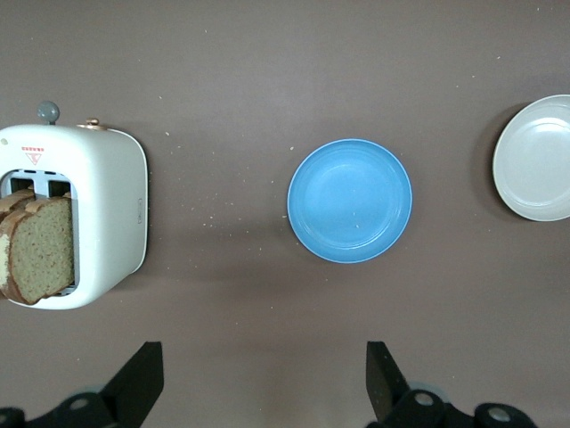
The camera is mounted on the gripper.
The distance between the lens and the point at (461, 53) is 53 cm.
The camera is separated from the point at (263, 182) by 56 cm.
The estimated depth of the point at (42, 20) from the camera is 50 cm.
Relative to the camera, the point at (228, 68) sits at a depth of 53 cm.
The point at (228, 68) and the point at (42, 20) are 28 cm apart.
